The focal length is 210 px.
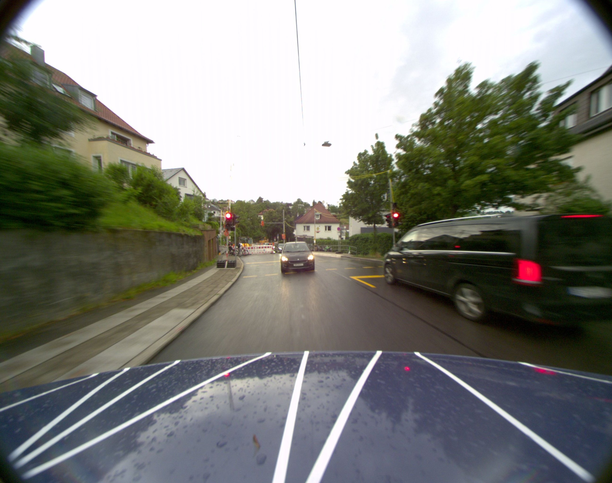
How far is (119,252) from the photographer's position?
18.8 feet

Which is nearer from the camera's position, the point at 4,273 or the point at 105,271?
the point at 4,273

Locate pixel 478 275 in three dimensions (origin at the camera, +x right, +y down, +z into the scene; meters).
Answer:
(2.86, 0.53, 3.58)

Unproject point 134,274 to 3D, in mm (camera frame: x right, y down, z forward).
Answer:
(-4997, 872, 6216)

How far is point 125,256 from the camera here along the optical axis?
19.4ft

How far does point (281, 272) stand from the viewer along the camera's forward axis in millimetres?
10451

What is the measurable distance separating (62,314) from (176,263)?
4.97m

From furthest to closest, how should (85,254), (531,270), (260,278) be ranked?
(260,278)
(85,254)
(531,270)

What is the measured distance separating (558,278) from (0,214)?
7903 mm

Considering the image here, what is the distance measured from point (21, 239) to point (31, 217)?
452 mm

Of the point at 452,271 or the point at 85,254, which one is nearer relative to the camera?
the point at 452,271

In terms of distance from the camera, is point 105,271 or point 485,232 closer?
point 485,232

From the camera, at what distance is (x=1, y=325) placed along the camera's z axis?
3.26m

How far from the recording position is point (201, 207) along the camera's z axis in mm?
22245

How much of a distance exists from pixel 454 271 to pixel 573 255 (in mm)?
1522

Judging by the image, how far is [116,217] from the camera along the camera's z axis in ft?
23.1

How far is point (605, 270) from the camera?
2844 millimetres

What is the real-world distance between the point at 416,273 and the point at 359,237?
1981 centimetres

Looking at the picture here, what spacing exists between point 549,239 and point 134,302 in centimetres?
855

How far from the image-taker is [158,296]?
21.0ft

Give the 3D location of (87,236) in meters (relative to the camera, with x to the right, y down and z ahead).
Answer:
(-4.78, -0.17, 4.67)

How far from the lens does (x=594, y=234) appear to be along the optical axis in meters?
2.91

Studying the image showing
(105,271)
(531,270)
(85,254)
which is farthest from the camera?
(105,271)
